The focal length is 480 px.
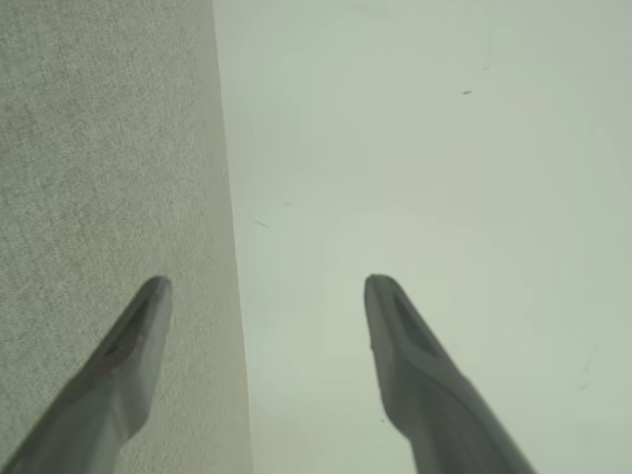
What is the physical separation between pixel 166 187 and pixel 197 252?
81 mm

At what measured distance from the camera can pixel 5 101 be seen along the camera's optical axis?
0.14 meters

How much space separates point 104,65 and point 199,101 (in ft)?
0.53

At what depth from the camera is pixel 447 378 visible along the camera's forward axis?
0.08 metres

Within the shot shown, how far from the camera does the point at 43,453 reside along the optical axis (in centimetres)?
5.9

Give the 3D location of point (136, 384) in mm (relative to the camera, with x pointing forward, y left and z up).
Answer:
(77, 31, -25)

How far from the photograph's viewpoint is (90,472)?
0.202 feet

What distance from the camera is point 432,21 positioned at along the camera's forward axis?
492 mm

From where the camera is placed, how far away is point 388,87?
0.52 meters

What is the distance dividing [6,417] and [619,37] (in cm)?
57.9

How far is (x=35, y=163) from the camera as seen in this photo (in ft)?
0.51

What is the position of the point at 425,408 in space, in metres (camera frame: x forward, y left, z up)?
(0.077, -0.018, -0.028)

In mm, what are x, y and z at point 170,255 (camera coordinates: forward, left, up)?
(281, 88, -11)

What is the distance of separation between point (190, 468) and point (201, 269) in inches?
5.93

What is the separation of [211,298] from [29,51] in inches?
10.44

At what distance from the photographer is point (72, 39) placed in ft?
0.58

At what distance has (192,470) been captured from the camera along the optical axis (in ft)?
1.11
